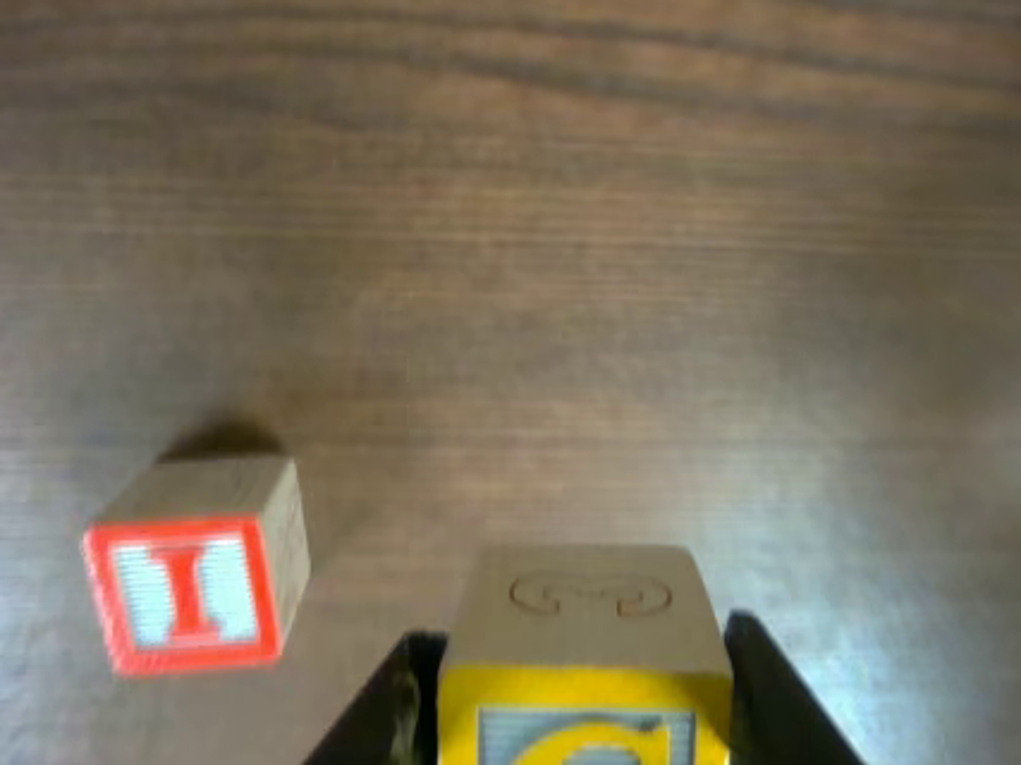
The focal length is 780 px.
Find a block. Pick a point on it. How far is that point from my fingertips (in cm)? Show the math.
Where the fingertips would meet: pixel (555, 673), depth ≈ 9.5 cm
Block: pixel (587, 670), depth ≈ 7.7 cm
Forward = object depth - fingertip depth = 7.7 - 9.5 = -1.8 cm
Right of the fingertips ≈ 0.3 cm
Down from the fingertips ≈ -0.7 cm
Distance = sqrt(forward^2 + right^2 + down^2) = sqrt((-1.8)^2 + 0.3^2 + (-0.7)^2) = 2.0 cm
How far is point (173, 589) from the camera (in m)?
0.14
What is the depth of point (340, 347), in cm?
15.8
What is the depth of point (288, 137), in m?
0.14
